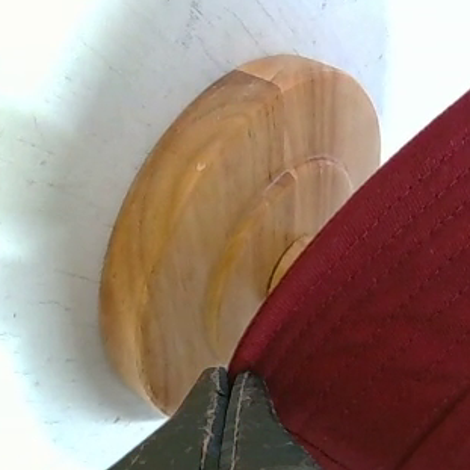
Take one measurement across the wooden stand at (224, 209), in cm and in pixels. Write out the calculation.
Real size ~ 13.1 cm
Opposite edges: (110, 357), (333, 69)
Size in the image = sqrt((333 - 110)**2 + (357 - 69)**2) = 364 px
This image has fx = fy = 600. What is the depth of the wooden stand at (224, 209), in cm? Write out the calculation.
Distance from the camera = focal length * real size / size in the image = 600 * 13.1 / 364 = 21.6 cm
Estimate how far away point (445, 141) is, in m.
0.143
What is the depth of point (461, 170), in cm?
14.4
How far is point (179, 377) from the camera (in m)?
0.222
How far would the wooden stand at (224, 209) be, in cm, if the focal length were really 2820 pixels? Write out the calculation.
Distance from the camera = focal length * real size / size in the image = 2820 * 13.1 / 364 = 101.5 cm
